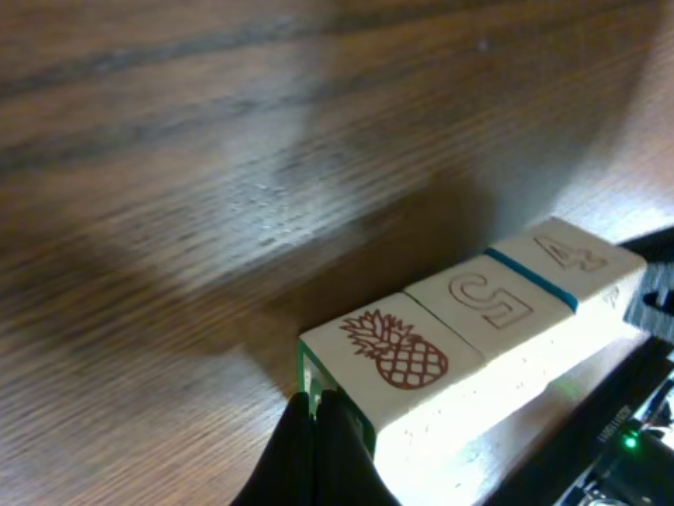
[INFO] distance camera to the point at (238,333): 3.7 in
[INFO] foreground pick, the point at (464,423) vs the point at (598,106): The point at (464,423)
[INFO] the point at (299,173) observed depth: 3.3 in
[INFO] camera proximity the point at (68,153) vs the point at (270,304): The point at (68,153)
[INFO] sensor-to-point at (444,378) distance: 3.7 in
[INFO] estimated 3D distance, the point at (68,153) to the point at (299,173): 1.5 in
[INFO] dist the point at (238,333) to the point at (270,304): 0.4 in
